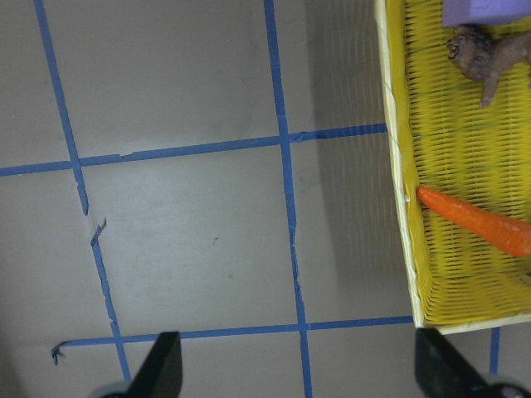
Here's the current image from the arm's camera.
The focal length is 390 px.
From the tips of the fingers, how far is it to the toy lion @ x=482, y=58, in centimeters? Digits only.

33

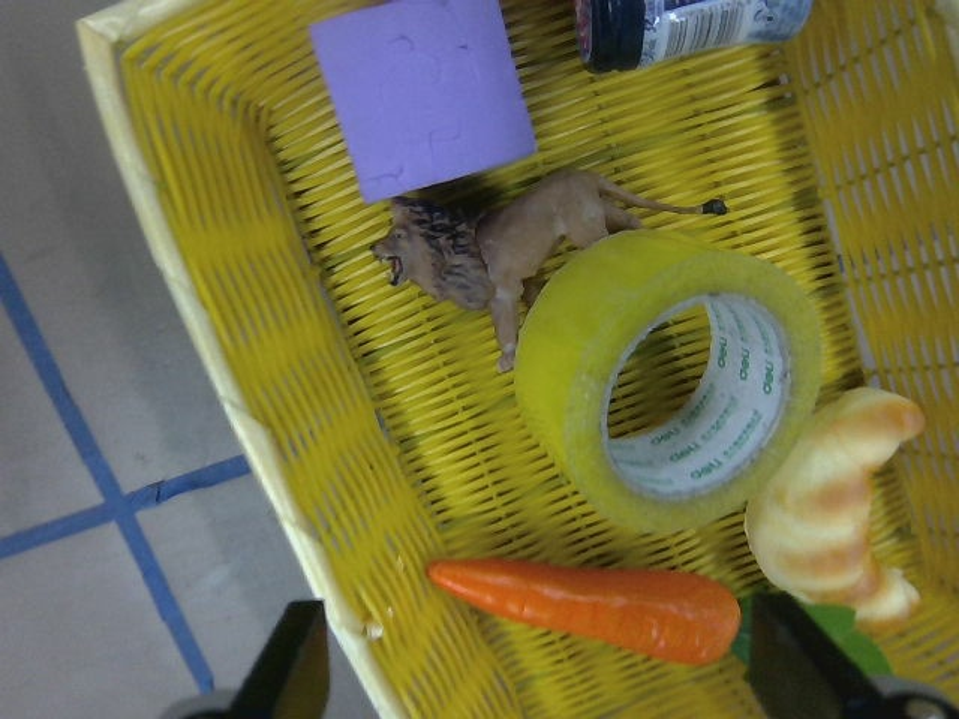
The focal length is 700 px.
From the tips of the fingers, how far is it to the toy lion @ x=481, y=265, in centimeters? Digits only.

15

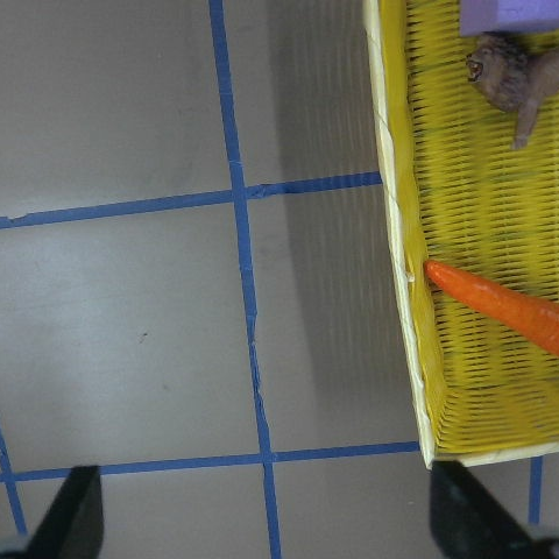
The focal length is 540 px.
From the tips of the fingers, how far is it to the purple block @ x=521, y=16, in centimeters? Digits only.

32

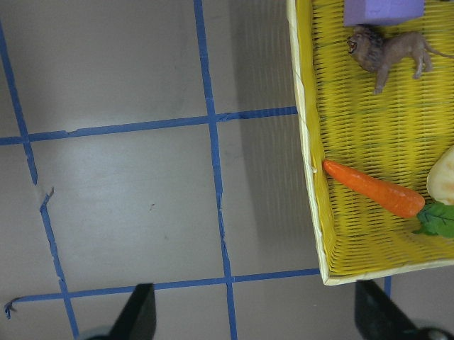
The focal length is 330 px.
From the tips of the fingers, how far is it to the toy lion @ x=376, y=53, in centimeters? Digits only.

32

